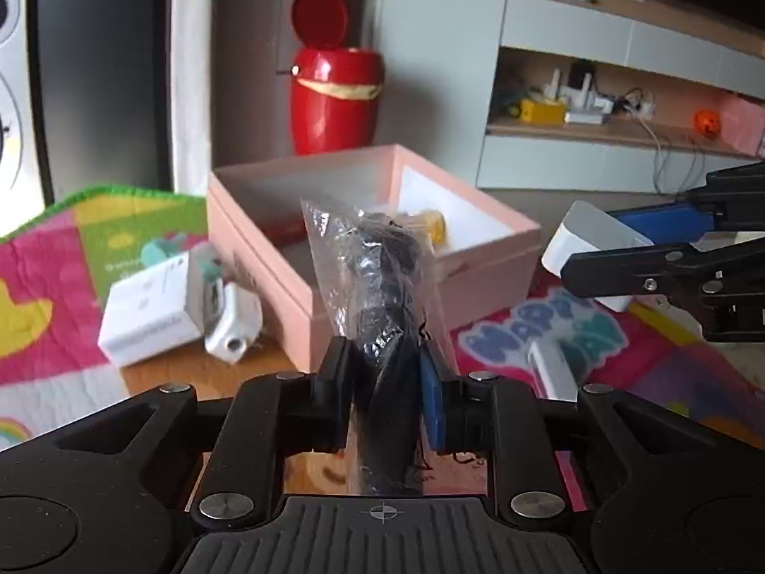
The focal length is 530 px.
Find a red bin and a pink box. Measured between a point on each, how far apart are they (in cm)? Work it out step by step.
Red bin: at (338, 85), depth ≈ 128.6 cm
Pink box: at (487, 260), depth ≈ 36.6 cm
Difference across the image ≈ 41.3 cm
Depth difference = 128.6 - 36.6 = 92.0 cm
Total distance = √(difference across the image² + depth difference²) = √(41.3² + 92.0²) = 100.8 cm
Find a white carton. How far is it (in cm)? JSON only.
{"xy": [154, 311], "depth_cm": 30.4}
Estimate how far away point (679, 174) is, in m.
2.182
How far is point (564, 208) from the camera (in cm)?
196.4
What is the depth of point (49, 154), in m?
1.179
